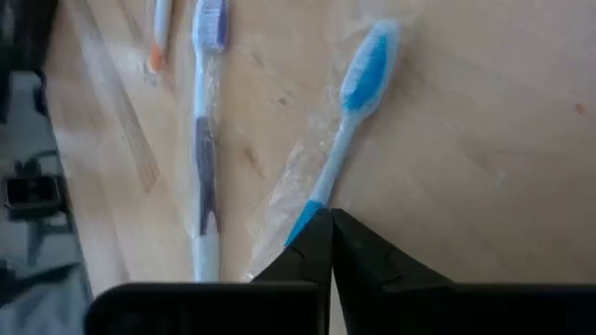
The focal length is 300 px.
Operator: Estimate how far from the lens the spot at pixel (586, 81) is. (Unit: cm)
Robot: 6.5 centimetres or so.
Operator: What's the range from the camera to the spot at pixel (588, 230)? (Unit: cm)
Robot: The camera is 6.5 centimetres from the spot at pixel (588, 230).
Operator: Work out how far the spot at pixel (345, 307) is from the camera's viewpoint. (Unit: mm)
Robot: The spot at pixel (345, 307) sits about 84 millimetres away.
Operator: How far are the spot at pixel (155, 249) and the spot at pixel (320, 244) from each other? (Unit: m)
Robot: Straight line: 0.149 metres.
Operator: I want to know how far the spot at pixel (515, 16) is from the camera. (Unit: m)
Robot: The spot at pixel (515, 16) sits about 0.073 metres away.
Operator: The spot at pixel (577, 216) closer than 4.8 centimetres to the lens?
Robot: No.
